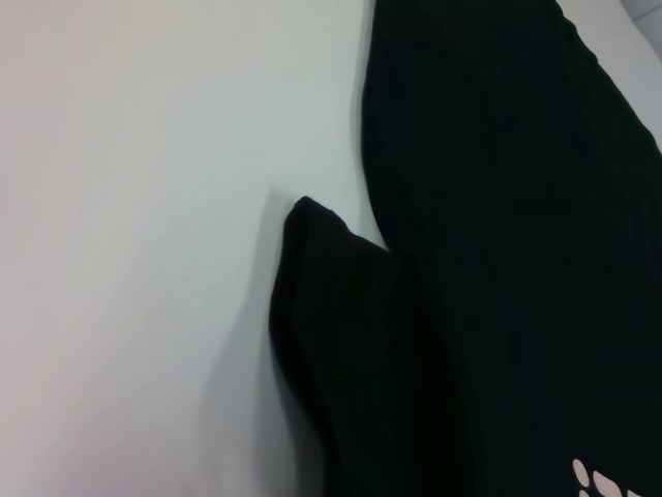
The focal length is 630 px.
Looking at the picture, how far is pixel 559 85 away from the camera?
1.621ft

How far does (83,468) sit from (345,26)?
0.736ft

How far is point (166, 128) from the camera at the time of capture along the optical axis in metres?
0.19

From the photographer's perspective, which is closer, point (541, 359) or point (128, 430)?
point (128, 430)

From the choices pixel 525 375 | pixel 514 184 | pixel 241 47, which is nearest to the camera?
pixel 241 47

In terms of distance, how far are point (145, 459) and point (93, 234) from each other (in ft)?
0.19

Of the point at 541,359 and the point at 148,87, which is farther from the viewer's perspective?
the point at 541,359

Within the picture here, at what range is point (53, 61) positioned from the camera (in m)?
0.17

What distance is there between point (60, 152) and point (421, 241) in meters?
0.14

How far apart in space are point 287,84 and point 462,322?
122mm

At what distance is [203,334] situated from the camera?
174mm

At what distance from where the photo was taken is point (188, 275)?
17.7cm

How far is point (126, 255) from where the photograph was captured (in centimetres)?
16.5

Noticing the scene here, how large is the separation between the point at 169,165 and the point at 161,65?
1.39 inches

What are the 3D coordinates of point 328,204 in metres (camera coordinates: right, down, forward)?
(0.002, -0.018, 0.235)

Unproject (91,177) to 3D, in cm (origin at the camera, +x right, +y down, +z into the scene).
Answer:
(-6.1, -1.9, 16.6)

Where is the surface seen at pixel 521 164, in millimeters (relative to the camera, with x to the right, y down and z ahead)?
(119, -53, 382)

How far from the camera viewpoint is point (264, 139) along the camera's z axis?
0.727ft

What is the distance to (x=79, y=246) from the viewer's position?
0.513 feet

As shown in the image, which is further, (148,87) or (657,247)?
(657,247)

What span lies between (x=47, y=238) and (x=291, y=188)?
0.302 ft

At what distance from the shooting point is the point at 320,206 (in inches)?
8.77

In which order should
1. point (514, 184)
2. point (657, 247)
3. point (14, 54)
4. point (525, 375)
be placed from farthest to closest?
point (657, 247)
point (514, 184)
point (525, 375)
point (14, 54)
